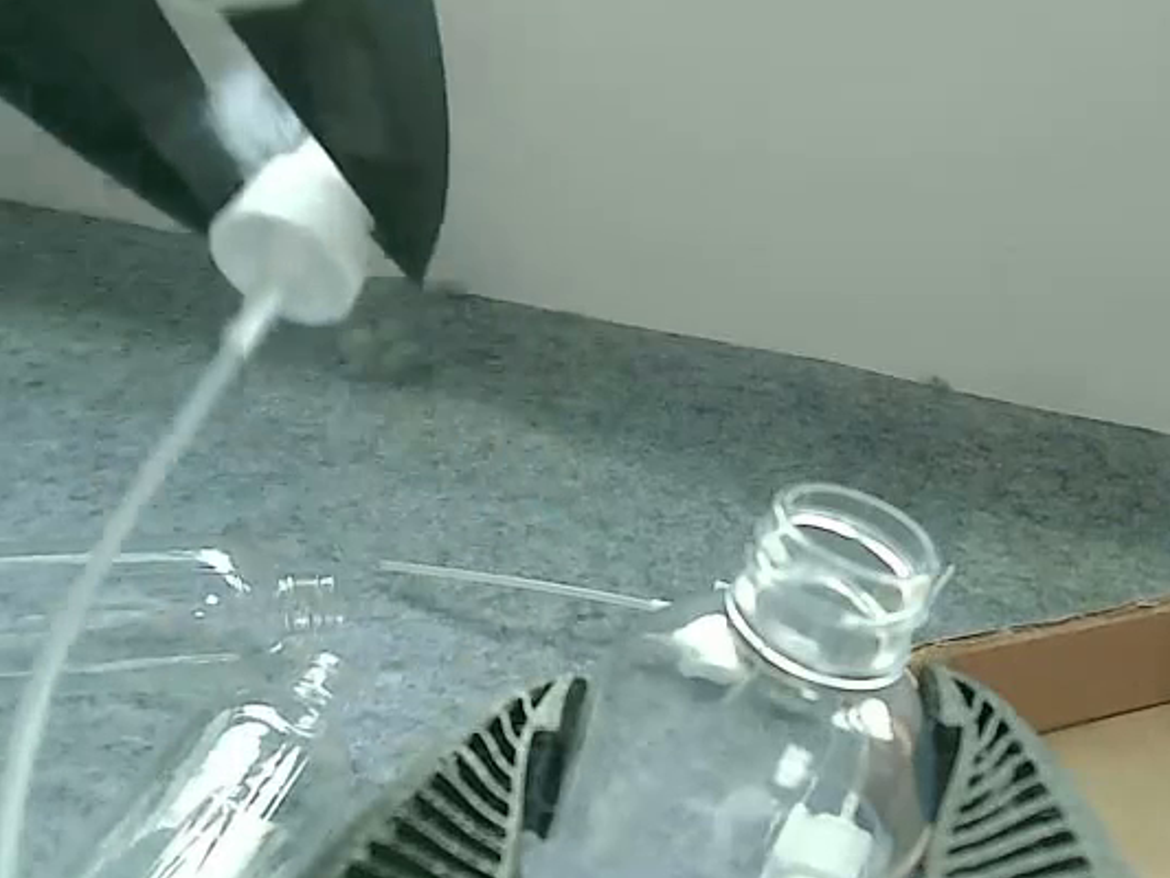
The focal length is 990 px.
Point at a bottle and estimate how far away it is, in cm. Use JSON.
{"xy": [732, 846], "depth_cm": 11.7}
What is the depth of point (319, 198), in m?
0.15
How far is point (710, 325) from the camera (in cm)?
48.6
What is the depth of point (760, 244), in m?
0.46
